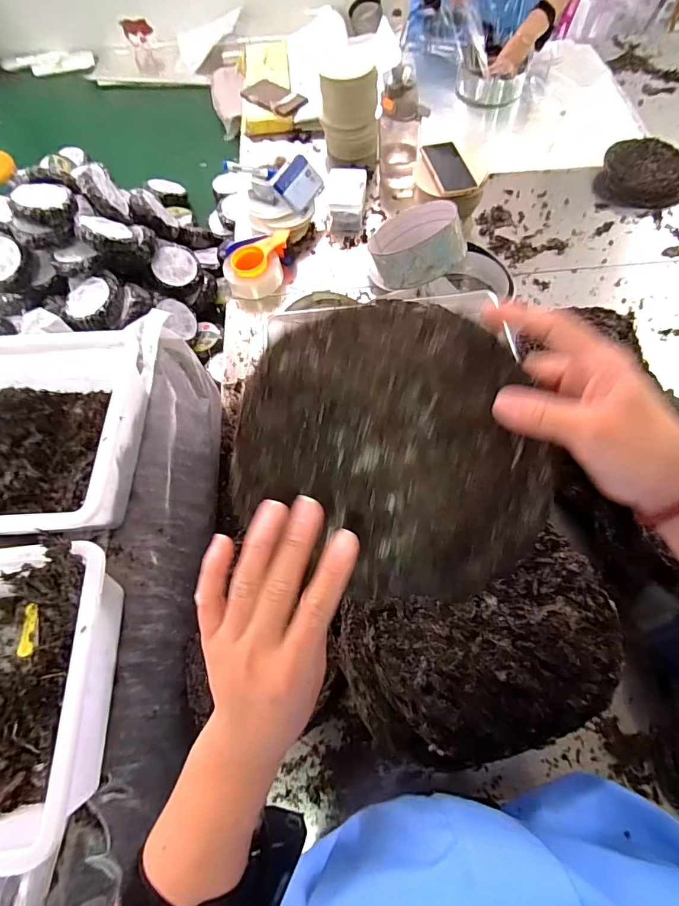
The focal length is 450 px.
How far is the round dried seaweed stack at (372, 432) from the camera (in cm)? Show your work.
Opposite edges: (230, 459), (554, 459)
Actual size ~ 20.2 cm
Size in the image = 554 - 230 = 324 px
Depth = focal length * actual size / size in the image = 450 * 20.2 / 324 = 28.1 cm
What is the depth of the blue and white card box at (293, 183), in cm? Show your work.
Opposite edges: (279, 169), (313, 205)
Actual size ~ 11.4 cm
Size in the image = sqrt((313 - 279)**2 + (205 - 169)**2) = 50 px
Depth = focal length * actual size / size in the image = 450 * 11.4 / 50 = 102.6 cm
